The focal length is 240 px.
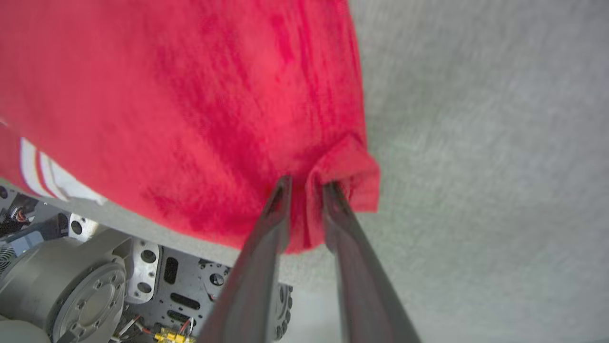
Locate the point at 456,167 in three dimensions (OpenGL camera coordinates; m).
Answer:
(0.067, 0.001, -0.100)

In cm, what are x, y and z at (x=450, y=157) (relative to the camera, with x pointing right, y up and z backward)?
(6.4, 0.5, -9.9)

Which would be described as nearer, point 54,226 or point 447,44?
point 447,44

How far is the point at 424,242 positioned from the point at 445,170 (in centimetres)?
3.6

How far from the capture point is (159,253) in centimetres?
38.2

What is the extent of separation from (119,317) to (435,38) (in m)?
0.560

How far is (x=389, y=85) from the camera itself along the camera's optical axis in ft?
0.287

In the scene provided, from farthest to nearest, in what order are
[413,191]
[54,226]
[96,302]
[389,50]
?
[54,226] > [96,302] > [413,191] > [389,50]

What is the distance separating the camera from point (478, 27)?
8.3cm

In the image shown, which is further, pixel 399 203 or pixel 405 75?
pixel 399 203

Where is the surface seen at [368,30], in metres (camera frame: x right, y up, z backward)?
(0.023, 0.049, -0.081)

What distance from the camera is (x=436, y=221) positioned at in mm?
108

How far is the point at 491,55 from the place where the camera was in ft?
0.280

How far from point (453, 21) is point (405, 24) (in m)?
0.021

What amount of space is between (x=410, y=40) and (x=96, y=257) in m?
0.452

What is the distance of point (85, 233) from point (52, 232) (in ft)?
0.292

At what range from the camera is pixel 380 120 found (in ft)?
0.305

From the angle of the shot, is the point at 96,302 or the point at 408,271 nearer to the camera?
the point at 408,271

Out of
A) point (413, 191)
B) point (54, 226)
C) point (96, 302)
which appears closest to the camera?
point (413, 191)

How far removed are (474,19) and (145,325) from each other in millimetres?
632

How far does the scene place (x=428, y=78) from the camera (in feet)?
0.284

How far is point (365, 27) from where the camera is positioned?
81 millimetres

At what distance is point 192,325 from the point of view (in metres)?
0.417
